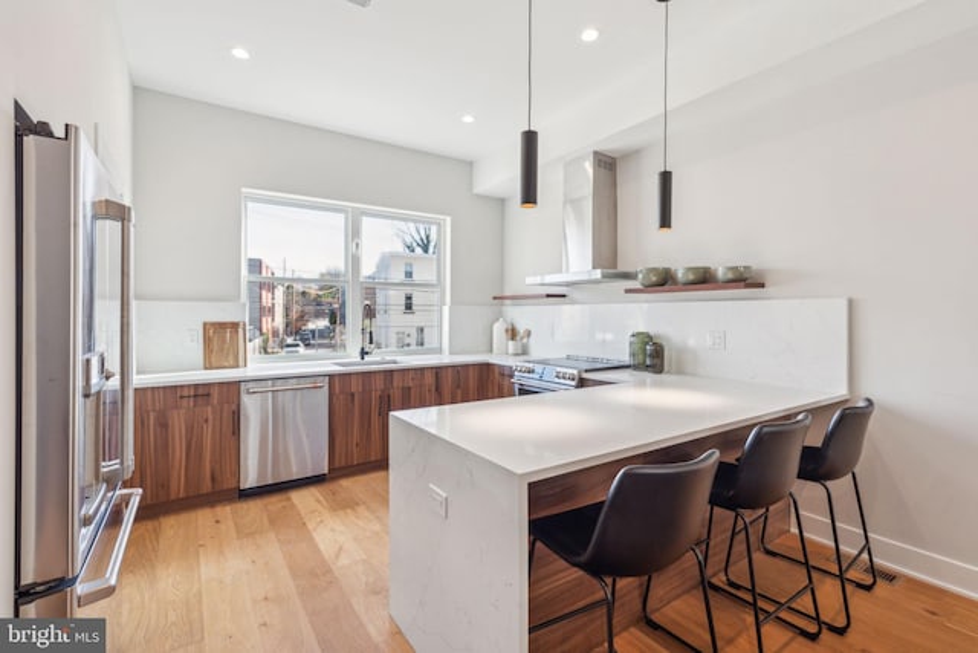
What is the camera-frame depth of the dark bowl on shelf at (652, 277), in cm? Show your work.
Edges: (637, 277), (671, 277)
Actual size across the line of sight ≈ 23.2 cm
Apparent size = 671 − 637 = 34 px
Focal length ≈ 460 px
Distance = focal length × actual size ÷ apparent size = 460 × 23.2 ÷ 34 = 313.9 cm
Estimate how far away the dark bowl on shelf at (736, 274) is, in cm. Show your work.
Edges: (716, 275), (752, 273)
Actual size across the line of sight ≈ 21.9 cm
Apparent size = √((752 − 716)² + (275 − 273)²) = 36 px
Distance = focal length × actual size ÷ apparent size = 460 × 21.9 ÷ 36 = 279.8 cm
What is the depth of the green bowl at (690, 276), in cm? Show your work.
Edges: (674, 275), (710, 274)
Actual size across the line of sight ≈ 23.2 cm
Apparent size = √((710 − 674)² + (275 − 274)²) = 36 px
Distance = focal length × actual size ÷ apparent size = 460 × 23.2 ÷ 36 = 296.4 cm
